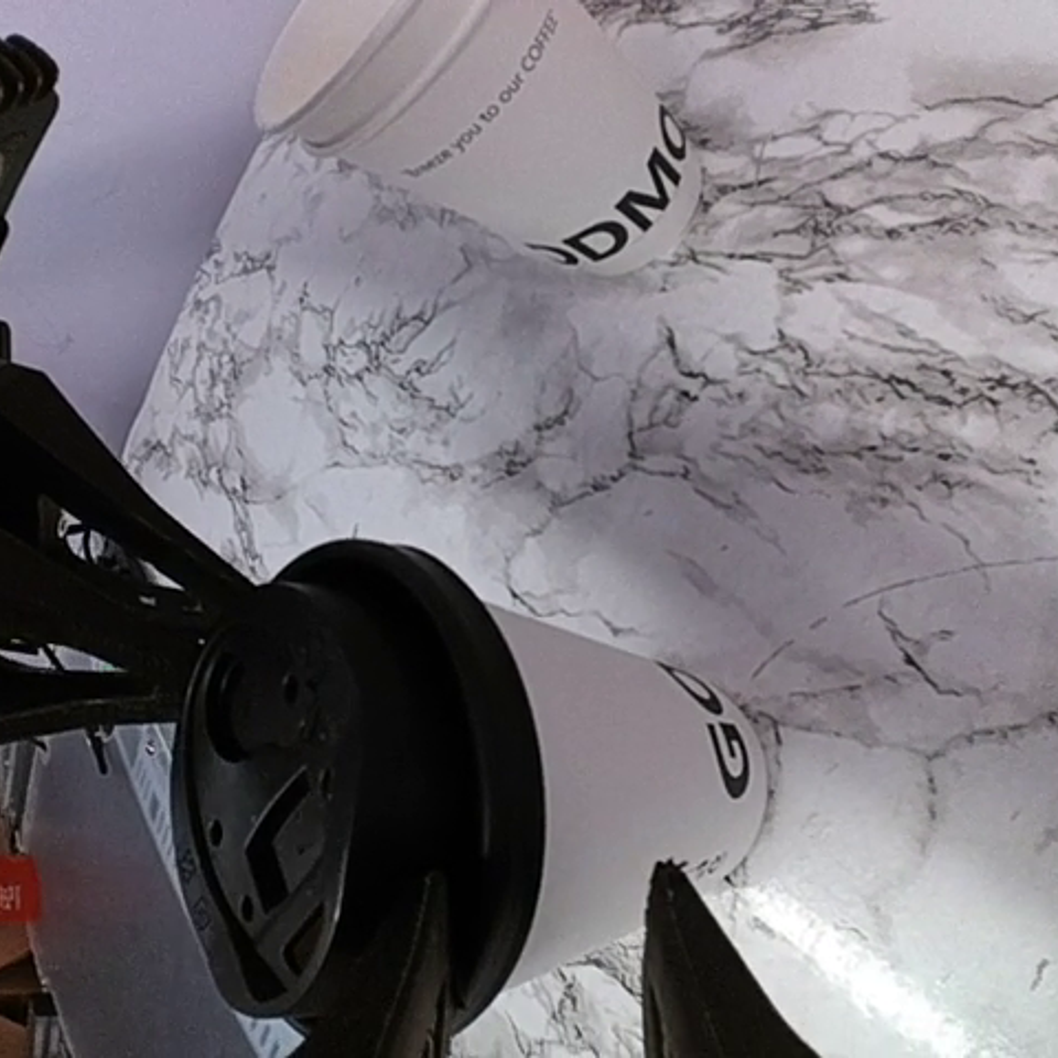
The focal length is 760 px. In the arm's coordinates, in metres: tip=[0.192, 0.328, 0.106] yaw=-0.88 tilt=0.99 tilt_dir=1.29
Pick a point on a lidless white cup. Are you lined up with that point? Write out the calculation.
Lidless white cup: at (501, 109)
Spot straight below the gripper: (548, 907)
Error right in the picture ≈ -0.024 m
Error up in the picture ≈ 0.172 m
Picture right, in the arm's axes = (cos(yaw), sin(yaw)) = (cos(-0.88), sin(-0.88)) = (0.637, -0.771)
Picture up, in the arm's axes = (-sin(yaw), cos(yaw)) = (0.771, 0.637)
Move = error right * picture right + error up * picture up = -0.024 * (0.637, -0.771) + 0.172 * (0.771, 0.637) = (0.117, 0.128) m
Goal = tip + move = (0.192, 0.328) + (0.117, 0.128) = (0.309, 0.456) m
Distance to move = sqrt(0.117^2 + 0.128^2) = 0.173 m
Lined up (within 0.02 m)? 0.173 >= 0.02, so no
